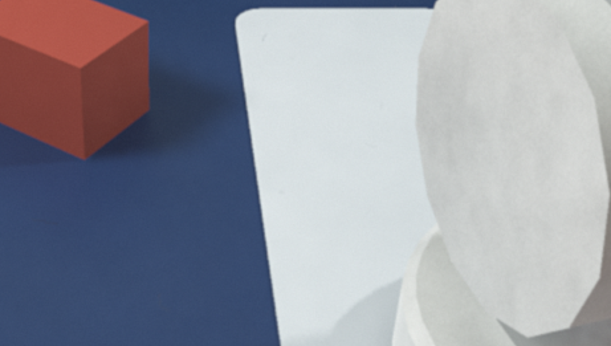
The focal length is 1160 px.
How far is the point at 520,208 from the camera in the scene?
31.1 cm

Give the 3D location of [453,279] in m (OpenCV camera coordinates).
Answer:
(0.048, 0.035, 0.383)

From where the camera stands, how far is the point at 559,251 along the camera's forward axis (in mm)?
295

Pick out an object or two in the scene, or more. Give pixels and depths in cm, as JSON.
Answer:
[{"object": "block", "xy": [58, 66], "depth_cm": 45.6}]

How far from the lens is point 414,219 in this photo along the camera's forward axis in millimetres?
461

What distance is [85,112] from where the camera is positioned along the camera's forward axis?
0.464 metres

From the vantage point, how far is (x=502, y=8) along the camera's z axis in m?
0.301

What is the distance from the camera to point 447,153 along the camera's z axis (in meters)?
0.345

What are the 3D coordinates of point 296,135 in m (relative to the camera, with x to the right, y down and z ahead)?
(-0.004, -0.016, 0.500)

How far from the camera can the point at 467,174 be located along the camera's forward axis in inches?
13.22

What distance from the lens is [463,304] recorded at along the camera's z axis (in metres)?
0.374
